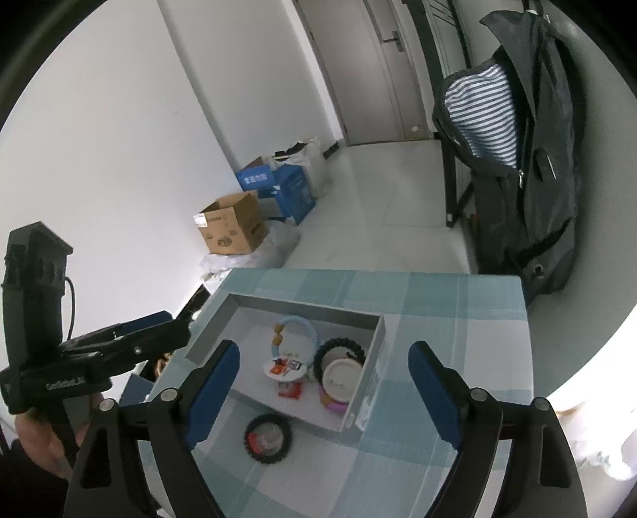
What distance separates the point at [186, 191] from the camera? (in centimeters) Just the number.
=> 95.4
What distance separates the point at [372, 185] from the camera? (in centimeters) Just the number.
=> 142.9
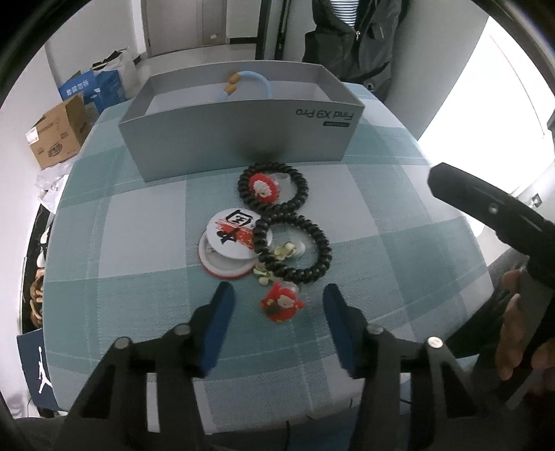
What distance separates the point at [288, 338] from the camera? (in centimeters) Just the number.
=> 11.3
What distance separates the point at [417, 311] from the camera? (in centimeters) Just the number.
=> 12.6
